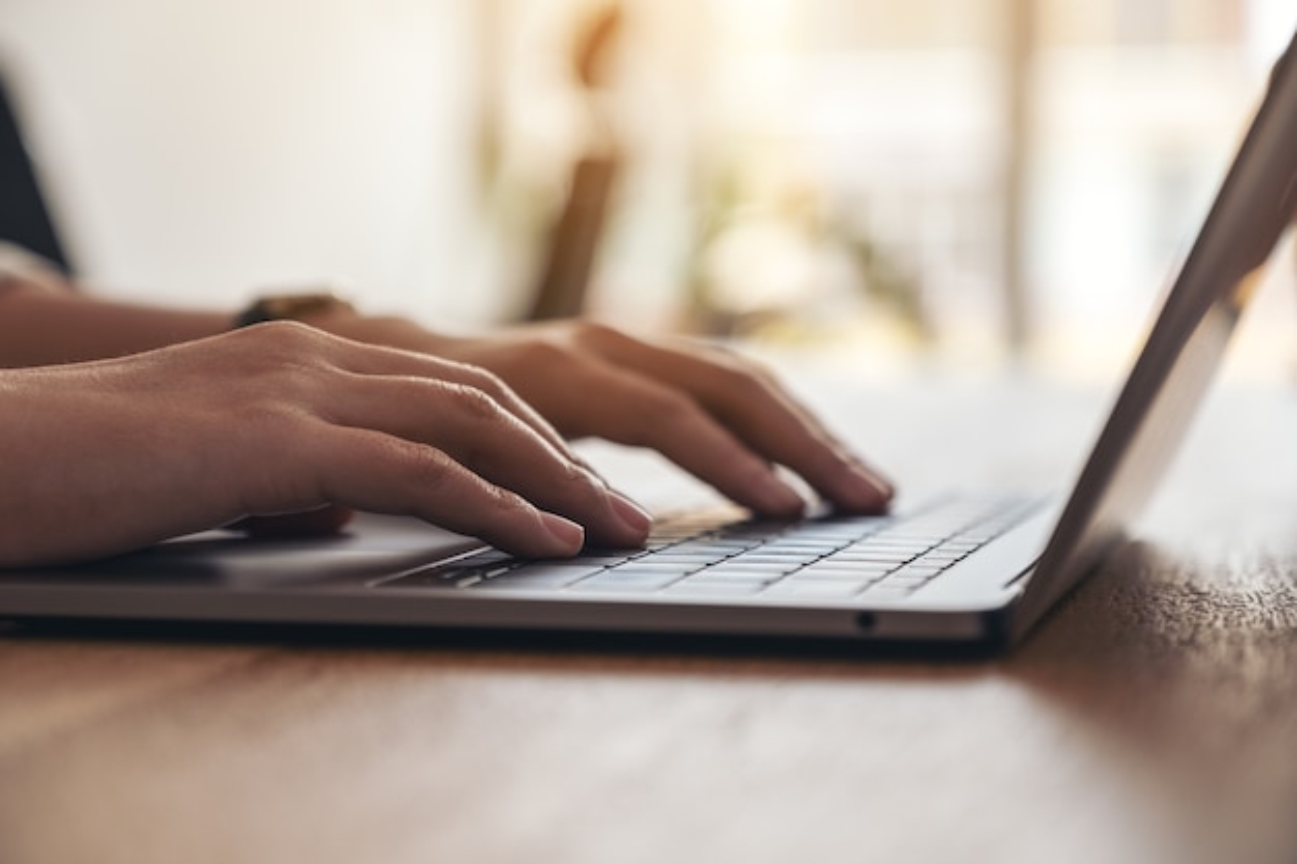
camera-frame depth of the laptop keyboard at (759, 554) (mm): 636
